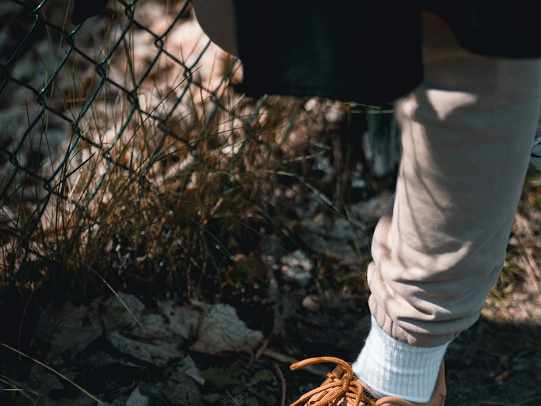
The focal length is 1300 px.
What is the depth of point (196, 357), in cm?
139.3
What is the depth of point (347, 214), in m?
1.58
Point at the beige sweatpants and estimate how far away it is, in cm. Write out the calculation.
Location: (453, 188)
Edges: (415, 343), (485, 58)
Size in pixels = √((485 − 415)² + (343 − 58)²) = 293 px
True size ≈ 24.1 cm
Depth = focal length × true size ÷ size in pixels = 1300 × 24.1 ÷ 293 = 106.9 cm
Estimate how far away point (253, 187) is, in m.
1.51
